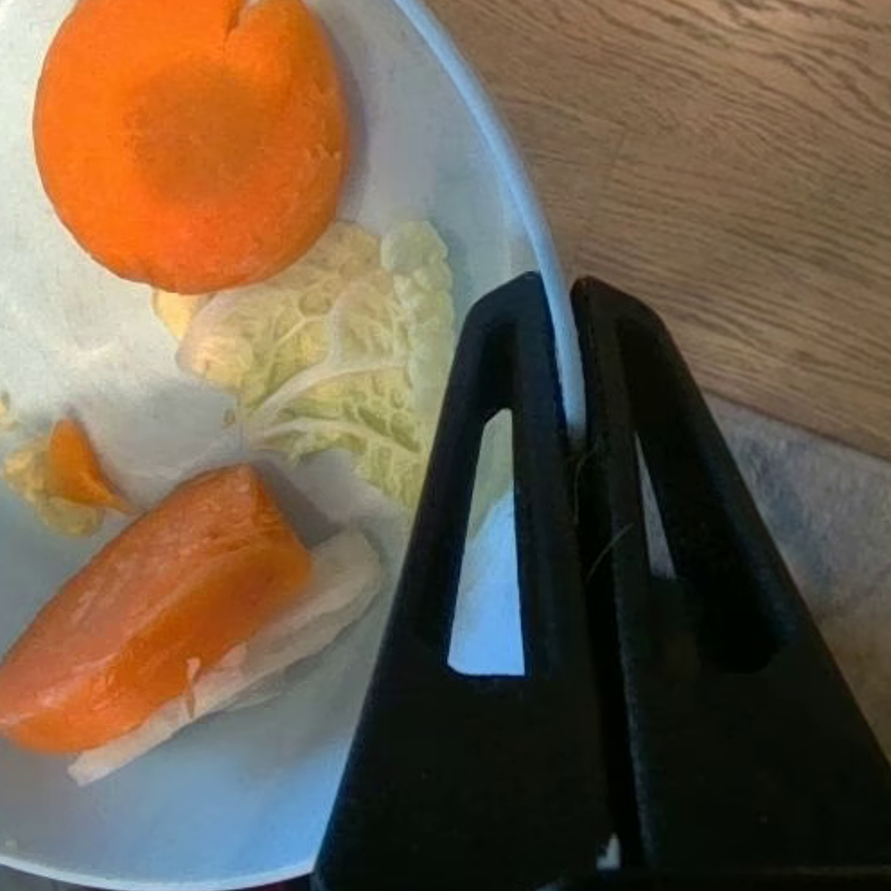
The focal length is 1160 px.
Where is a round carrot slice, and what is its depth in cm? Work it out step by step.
Position in the image: (189, 105)
Edge pixels: (35, 149), (340, 91)
Size in pixels = √((340 − 35)² + (149 − 91)²) = 310 px
Physical size ≈ 4.0 cm
Depth = focal length × physical size / size in pixels = 1160 × 4.0 / 310 = 15.0 cm
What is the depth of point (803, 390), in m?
0.748
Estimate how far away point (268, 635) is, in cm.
14.2
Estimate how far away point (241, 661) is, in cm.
14.1
